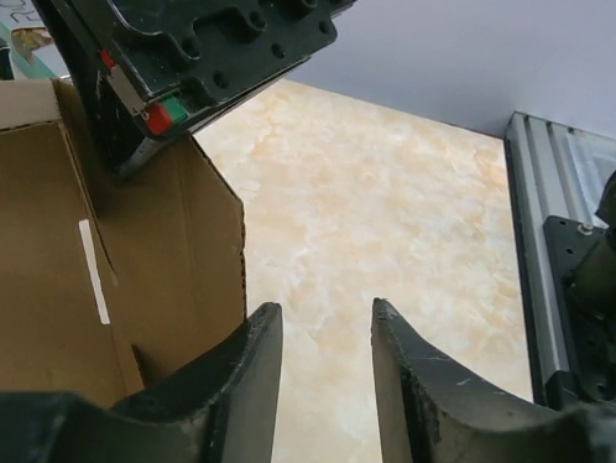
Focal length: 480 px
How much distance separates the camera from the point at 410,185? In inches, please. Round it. 19
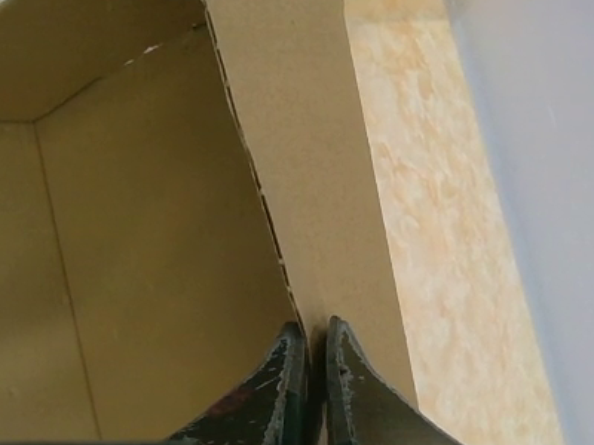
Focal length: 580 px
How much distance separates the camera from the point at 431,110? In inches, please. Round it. 21
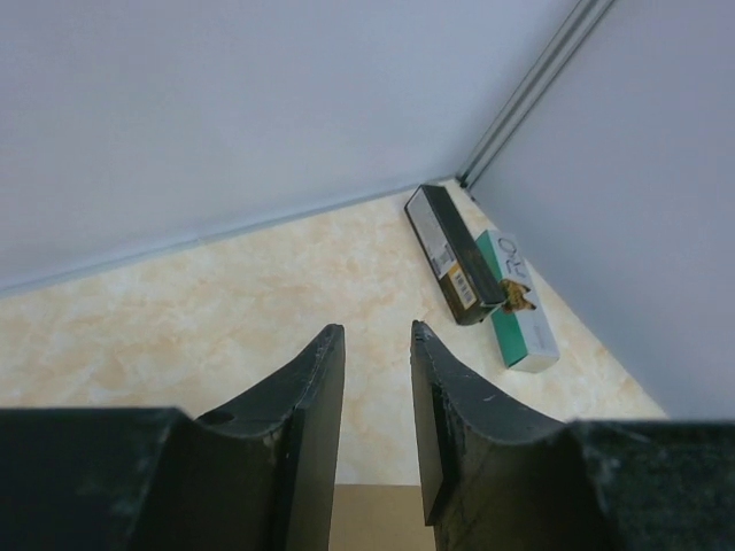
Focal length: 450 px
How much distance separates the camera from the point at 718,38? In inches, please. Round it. 19
